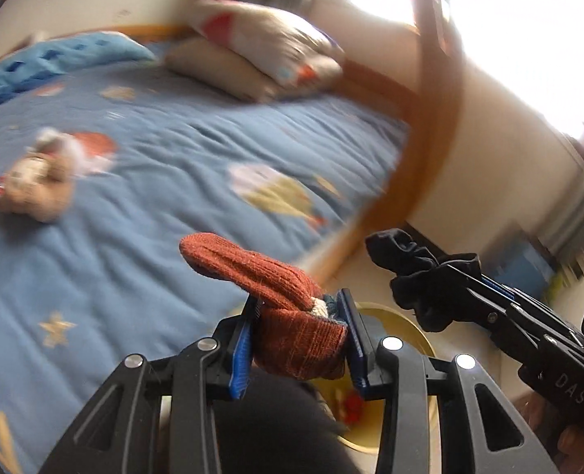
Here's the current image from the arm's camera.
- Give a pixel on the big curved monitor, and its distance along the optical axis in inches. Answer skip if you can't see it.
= skip
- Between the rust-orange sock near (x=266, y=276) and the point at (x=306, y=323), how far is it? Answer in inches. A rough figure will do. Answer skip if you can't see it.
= 1
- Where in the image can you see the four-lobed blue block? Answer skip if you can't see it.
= skip
